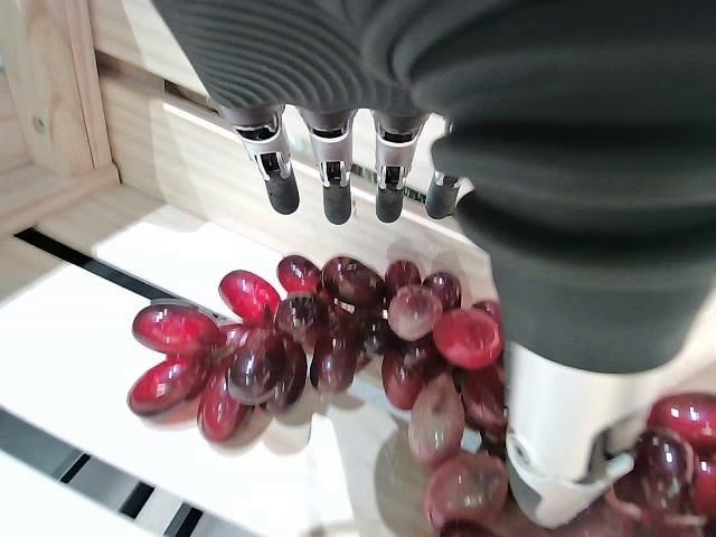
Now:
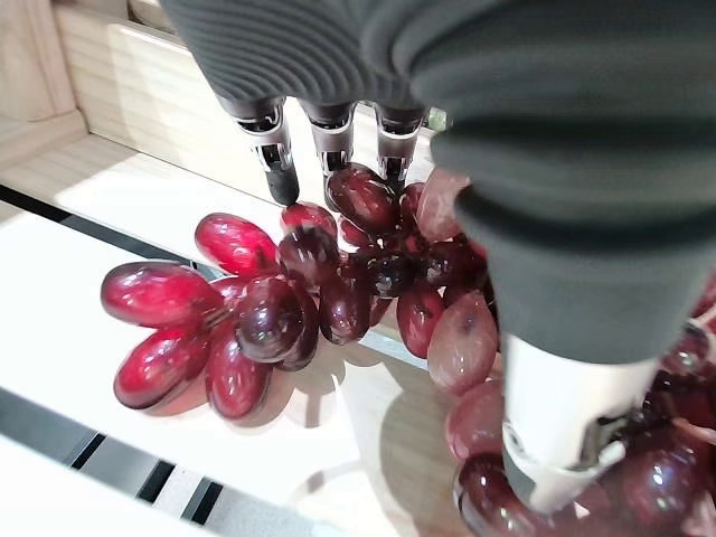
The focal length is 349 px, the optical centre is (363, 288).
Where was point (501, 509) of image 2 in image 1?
out of view
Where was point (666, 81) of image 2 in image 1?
on the gripper
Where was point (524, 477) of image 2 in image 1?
on the gripper
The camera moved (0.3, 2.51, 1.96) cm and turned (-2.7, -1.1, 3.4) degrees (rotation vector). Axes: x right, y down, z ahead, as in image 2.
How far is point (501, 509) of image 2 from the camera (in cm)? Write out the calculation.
Same point in image 1: out of view, so can't triangulate
Depth by eye ~ 9.1 cm
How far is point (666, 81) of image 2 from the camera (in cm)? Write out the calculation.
Same point in image 1: it moves with the camera, so can't triangulate
Depth by eye ~ 3.8 cm
